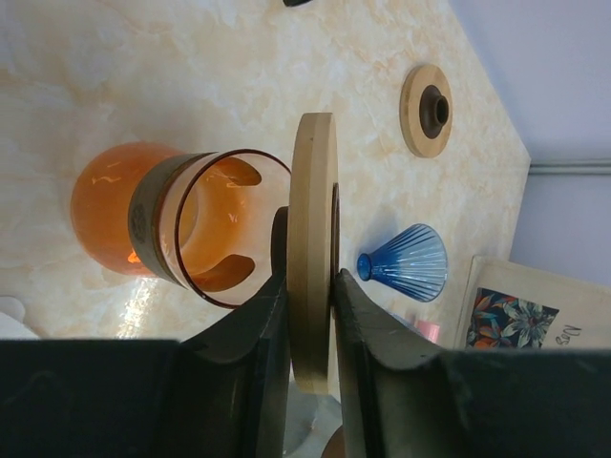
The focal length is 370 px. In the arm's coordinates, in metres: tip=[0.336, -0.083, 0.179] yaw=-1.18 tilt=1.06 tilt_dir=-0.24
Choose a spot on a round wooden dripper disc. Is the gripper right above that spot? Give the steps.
Round wooden dripper disc: at (425, 109)
Spot straight below the gripper: (148, 243)
Offset right in the image: about 0.344 m
Offset up in the image: about 0.142 m
Image right, in the arm's axes = (cos(yaw), sin(yaw)) = (cos(-1.18), sin(-1.18)) = (0.381, -0.925)
Image up, in the arm's axes = (-sin(yaw), cos(yaw)) = (0.925, 0.381)
Move = offset right * image right + offset up * image up = 0.344 * (0.381, -0.925) + 0.142 * (0.925, 0.381) = (0.262, -0.264) m
Goal = tip + move = (0.336, -0.083) + (0.262, -0.264) = (0.598, -0.347) m
Length of the move = sqrt(0.262^2 + (-0.264)^2) = 0.372 m
Lined up (within 0.02 m)? 0.372 >= 0.02, so no
